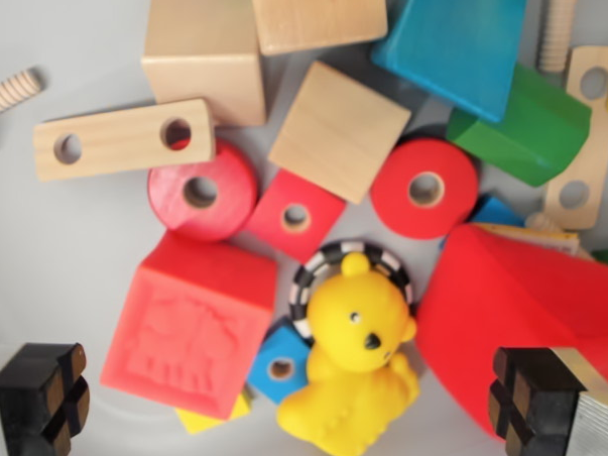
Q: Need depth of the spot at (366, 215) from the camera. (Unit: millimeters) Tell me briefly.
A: Depth: 244 millimeters.
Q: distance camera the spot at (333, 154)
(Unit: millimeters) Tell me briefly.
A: Looks like 213 millimeters.
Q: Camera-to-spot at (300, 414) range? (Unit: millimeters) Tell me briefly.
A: 232 millimeters or so.
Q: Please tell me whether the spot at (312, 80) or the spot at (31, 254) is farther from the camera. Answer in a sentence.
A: The more distant is the spot at (31, 254).
